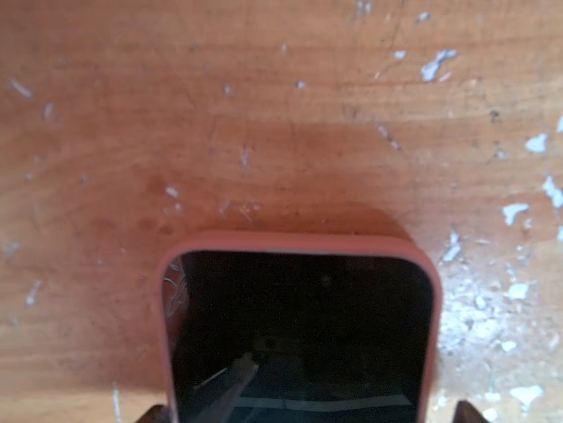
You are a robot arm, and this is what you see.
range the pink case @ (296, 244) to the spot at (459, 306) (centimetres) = 5
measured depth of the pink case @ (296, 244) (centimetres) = 9
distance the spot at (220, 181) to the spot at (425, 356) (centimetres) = 7
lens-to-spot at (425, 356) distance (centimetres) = 8
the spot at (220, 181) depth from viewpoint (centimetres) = 9
